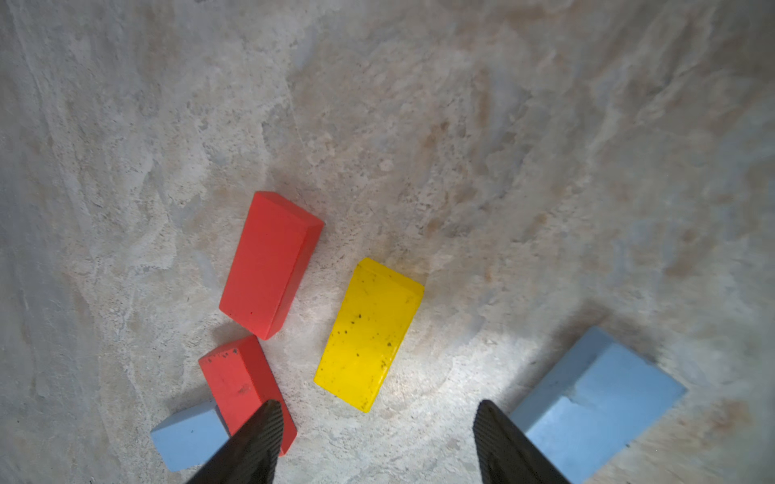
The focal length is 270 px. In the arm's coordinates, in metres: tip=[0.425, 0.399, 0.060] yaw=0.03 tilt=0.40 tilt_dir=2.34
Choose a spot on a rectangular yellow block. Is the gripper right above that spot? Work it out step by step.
Rectangular yellow block: at (383, 296)
Where the gripper would land: (394, 367)
Offset right in the picture: about -0.005 m
Offset up in the picture: about 0.030 m
Picture right, in the arm's axes = (cos(yaw), sin(yaw)) = (cos(0.03), sin(0.03)) = (1.000, 0.030)
Picture up, in the arm's axes = (-sin(yaw), cos(yaw)) = (-0.030, 1.000)
Move = offset right * picture right + offset up * picture up = -0.005 * (1.000, 0.030) + 0.030 * (-0.030, 1.000) = (-0.006, 0.030) m
New position = tip + move = (0.425, 0.399) + (-0.006, 0.030) = (0.419, 0.429) m
Distance to move = sqrt((-0.006)^2 + 0.030^2) = 0.031 m
Lined up (within 0.02 m)? 0.031 >= 0.02, so no
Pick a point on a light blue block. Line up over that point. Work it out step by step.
Light blue block: at (604, 394)
Where the gripper would land: (394, 367)
Offset right in the picture: about 0.079 m
Offset up in the picture: about 0.001 m
Picture right, in the arm's axes = (cos(yaw), sin(yaw)) = (cos(0.03), sin(0.03)) = (1.000, 0.030)
Picture up, in the arm's axes = (-sin(yaw), cos(yaw)) = (-0.030, 1.000)
Move = offset right * picture right + offset up * picture up = 0.079 * (1.000, 0.030) + 0.001 * (-0.030, 1.000) = (0.079, 0.003) m
New position = tip + move = (0.425, 0.399) + (0.079, 0.003) = (0.504, 0.402) m
Distance to move = sqrt(0.079^2 + 0.003^2) = 0.079 m
Lined up to begin with (within 0.02 m)? 0.079 >= 0.02, so no
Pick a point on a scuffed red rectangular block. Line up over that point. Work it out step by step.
Scuffed red rectangular block: at (235, 367)
Where the gripper would land: (394, 367)
Offset right in the picture: about -0.085 m
Offset up in the picture: about -0.013 m
Picture right, in the arm's axes = (cos(yaw), sin(yaw)) = (cos(0.03), sin(0.03)) = (1.000, 0.030)
Picture up, in the arm's axes = (-sin(yaw), cos(yaw)) = (-0.030, 1.000)
Move = offset right * picture right + offset up * picture up = -0.085 * (1.000, 0.030) + (-0.013) * (-0.030, 1.000) = (-0.085, -0.016) m
New position = tip + move = (0.425, 0.399) + (-0.085, -0.016) = (0.340, 0.383) m
Distance to move = sqrt((-0.085)^2 + (-0.016)^2) = 0.086 m
Lined up to begin with (within 0.02 m)? 0.086 >= 0.02, so no
